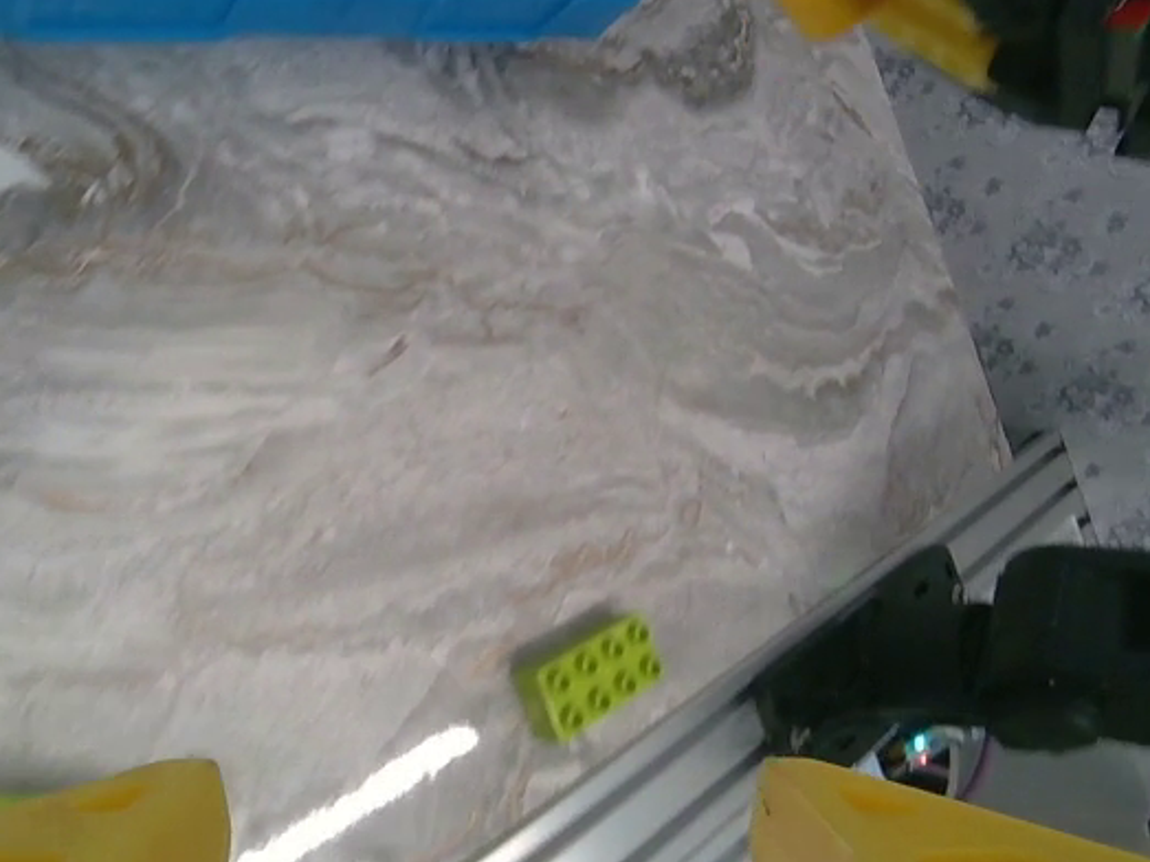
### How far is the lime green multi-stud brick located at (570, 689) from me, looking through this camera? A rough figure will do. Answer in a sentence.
The depth of the lime green multi-stud brick located at (570, 689) is 35 centimetres.

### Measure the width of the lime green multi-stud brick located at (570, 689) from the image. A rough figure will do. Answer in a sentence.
To fit around the lime green multi-stud brick located at (570, 689), the fingers should spread 3 centimetres.

